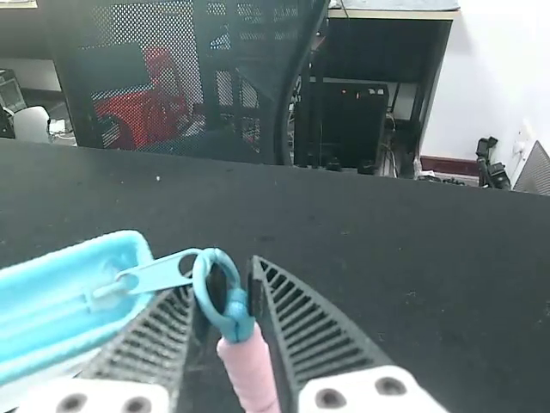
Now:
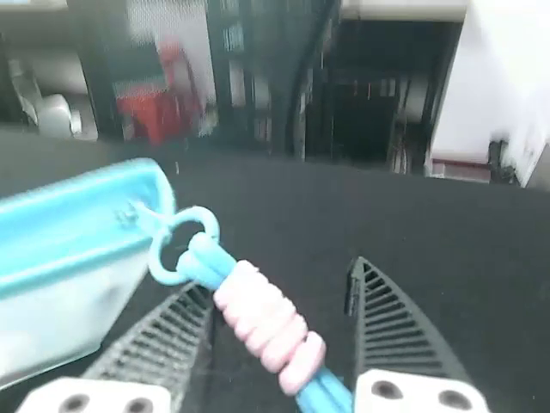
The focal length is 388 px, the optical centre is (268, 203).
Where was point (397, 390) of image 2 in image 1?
on the gripper
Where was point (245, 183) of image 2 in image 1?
[230, 191]
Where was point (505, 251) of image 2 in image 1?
[496, 259]
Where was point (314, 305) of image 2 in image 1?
hidden
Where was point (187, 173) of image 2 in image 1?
[170, 181]
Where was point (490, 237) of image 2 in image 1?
[480, 245]
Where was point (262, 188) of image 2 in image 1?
[247, 196]
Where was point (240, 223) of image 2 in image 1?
[224, 234]
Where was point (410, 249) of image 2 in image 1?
[399, 259]
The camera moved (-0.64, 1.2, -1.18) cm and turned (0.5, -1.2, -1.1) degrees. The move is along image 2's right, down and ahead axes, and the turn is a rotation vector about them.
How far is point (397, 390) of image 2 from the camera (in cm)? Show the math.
In image 1: it moves with the camera, so can't triangulate
Depth: about 7.6 cm
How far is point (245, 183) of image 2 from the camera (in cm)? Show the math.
In image 1: (230, 191)
Lens distortion: small
Without the rotation = (230, 191) rotated by (-0.5, 1.2, 1.1) degrees = (238, 194)
Disparity in y = 194 - 183 = 11 px
Pixels from centre = 194 - 203 = -9 px
Depth = (focal length * move down - pixels from centre * move ahead) / disparity = (388 * 1.2 - (-9) * (-1.18)) / 11 = (465.6 - 10.62) / 11 = 454.98 / 11 = 41.4 cm
